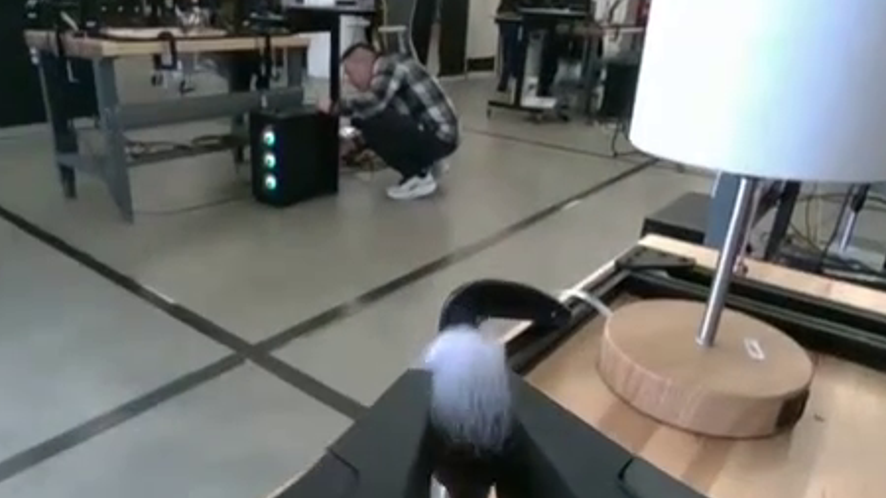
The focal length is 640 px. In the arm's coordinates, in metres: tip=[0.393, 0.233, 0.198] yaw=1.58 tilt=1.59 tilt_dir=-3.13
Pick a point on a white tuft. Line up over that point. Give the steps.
White tuft: at (469, 392)
Where the gripper would land: (473, 407)
Error right in the picture ≈ -0.002 m
Error up in the picture ≈ -0.009 m (measured in the arm's xy plane; from this camera angle, the point appears above the landing spot)
Picture right, in the arm's axes = (cos(yaw), sin(yaw)) = (cos(1.58), sin(1.58)) = (-0.009, 1.000)
Picture up, in the arm's axes = (-sin(yaw), cos(yaw)) = (-1.000, -0.009)
Move = error right * picture right + error up * picture up = -0.002 * (-0.009, 1.000) + (-0.009) * (-1.000, -0.009) = (0.009, -0.002) m
Goal = tip + move = (0.393, 0.233) + (0.009, -0.002) = (0.402, 0.231) m
Length of the move = sqrt(0.009^2 + (-0.002)^2) = 0.009 m
Lined up to begin with (within 0.02 m)? 0.009 < 0.02, so yes
